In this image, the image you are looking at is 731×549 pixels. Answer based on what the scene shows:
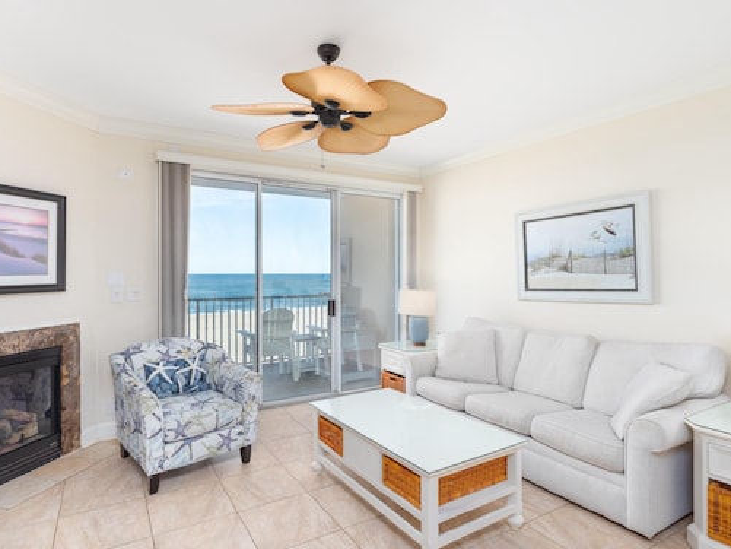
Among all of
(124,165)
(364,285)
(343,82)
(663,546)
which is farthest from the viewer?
(364,285)

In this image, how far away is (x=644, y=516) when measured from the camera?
2141 mm

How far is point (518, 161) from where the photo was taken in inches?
153

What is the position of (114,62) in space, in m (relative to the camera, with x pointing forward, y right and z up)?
(2.39, -1.50, 1.26)

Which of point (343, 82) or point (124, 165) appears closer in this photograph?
point (343, 82)

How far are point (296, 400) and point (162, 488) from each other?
1.85 meters

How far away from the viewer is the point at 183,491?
252 centimetres

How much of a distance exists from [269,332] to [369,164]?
2.13m

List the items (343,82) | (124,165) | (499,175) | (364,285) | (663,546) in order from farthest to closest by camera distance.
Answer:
(364,285), (499,175), (124,165), (663,546), (343,82)

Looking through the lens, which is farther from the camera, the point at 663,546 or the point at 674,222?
the point at 674,222

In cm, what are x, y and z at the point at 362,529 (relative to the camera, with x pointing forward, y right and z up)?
(219, -2, -135)

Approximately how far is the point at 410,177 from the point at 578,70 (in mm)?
2469

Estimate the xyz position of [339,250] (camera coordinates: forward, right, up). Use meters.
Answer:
(4.55, -0.30, 0.26)

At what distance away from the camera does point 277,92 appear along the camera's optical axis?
2.84 m

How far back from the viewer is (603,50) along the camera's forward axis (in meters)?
2.40

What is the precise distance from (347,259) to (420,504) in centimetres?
300

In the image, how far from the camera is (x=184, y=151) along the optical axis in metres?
3.60

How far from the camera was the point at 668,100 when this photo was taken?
2876 mm

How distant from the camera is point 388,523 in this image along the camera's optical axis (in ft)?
7.40

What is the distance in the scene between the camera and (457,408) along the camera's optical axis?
321 cm

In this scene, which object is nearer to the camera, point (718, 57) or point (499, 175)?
point (718, 57)

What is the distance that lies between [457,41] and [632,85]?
138cm

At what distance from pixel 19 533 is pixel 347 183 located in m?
3.72
